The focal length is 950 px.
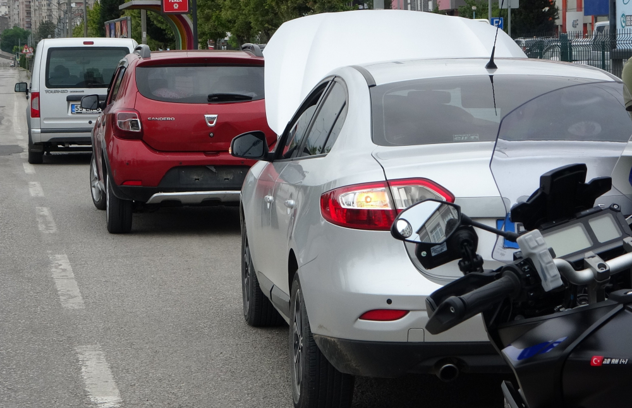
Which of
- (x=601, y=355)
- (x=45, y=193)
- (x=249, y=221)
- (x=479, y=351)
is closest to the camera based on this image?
(x=601, y=355)

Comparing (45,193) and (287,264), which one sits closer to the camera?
(287,264)

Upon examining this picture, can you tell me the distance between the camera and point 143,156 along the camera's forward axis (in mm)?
8633

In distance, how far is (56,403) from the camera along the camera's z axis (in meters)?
4.38

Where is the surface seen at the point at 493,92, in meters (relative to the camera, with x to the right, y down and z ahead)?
(0.77, -0.49, 4.17)

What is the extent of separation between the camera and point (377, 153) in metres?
3.72

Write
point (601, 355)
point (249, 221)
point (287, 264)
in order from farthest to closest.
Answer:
point (249, 221) → point (287, 264) → point (601, 355)

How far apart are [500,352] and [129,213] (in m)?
7.21

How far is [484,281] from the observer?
2188 mm

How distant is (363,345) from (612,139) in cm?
113

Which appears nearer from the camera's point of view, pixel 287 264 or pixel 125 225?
pixel 287 264

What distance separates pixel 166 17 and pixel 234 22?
1239cm

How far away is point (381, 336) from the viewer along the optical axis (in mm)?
3393

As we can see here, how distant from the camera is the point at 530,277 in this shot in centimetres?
211

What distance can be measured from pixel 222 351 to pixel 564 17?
2510 inches

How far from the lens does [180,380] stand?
15.5ft

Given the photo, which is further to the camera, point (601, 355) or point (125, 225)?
point (125, 225)

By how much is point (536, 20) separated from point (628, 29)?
3329 cm

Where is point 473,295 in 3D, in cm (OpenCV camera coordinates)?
(34, 20, 207)

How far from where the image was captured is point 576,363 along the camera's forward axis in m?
2.05

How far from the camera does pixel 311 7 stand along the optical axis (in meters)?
36.2

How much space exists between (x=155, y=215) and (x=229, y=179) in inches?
82.1

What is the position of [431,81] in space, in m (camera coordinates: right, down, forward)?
(0.52, -0.55, 4.29)
